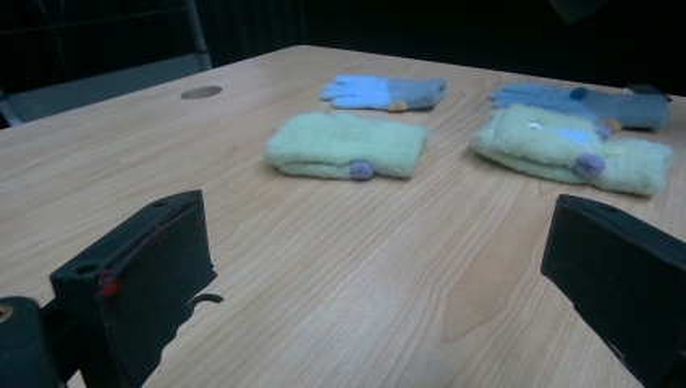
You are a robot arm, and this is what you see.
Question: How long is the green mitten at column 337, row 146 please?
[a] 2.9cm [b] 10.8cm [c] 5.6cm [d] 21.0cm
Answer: b

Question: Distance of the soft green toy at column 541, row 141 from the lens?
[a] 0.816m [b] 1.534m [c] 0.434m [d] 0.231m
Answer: d

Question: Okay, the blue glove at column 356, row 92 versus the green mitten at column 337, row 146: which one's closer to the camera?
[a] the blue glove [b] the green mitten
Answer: b

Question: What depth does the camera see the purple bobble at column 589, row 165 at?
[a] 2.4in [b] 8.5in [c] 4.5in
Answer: b

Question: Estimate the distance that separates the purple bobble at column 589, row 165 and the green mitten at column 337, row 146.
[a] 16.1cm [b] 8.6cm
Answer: a

